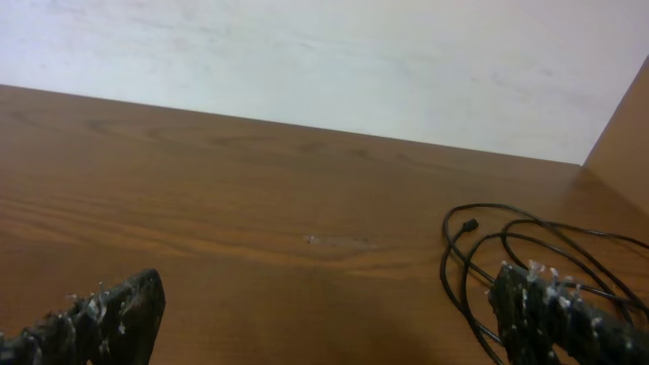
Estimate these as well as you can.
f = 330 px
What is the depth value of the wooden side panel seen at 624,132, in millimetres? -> Looking through the camera, the wooden side panel seen at 624,132 is about 579 millimetres away.
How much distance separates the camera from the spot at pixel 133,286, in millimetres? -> The image puts the spot at pixel 133,286 at a depth of 82 millimetres.
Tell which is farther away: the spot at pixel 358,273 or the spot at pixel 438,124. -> Of the spot at pixel 358,273 and the spot at pixel 438,124, the camera is farther from the spot at pixel 438,124.
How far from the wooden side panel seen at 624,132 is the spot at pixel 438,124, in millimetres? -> The direct distance between the spot at pixel 438,124 and the wooden side panel seen at 624,132 works out to 322 millimetres.
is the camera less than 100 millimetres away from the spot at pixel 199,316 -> no
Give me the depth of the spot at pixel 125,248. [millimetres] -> In this image, the depth of the spot at pixel 125,248 is roughly 306 millimetres.
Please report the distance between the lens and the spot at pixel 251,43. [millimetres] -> The distance from the camera to the spot at pixel 251,43 is 537 millimetres.
